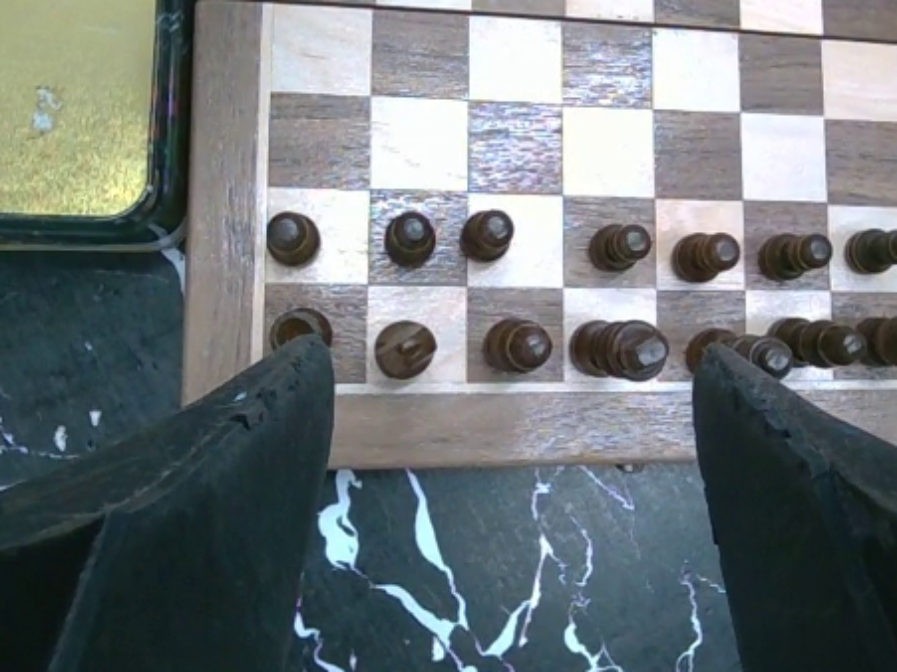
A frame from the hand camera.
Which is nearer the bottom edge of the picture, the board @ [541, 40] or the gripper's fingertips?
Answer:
The gripper's fingertips
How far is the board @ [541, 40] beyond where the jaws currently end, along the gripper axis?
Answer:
About 15.1 cm
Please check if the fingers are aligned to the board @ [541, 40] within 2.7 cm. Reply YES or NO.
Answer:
NO
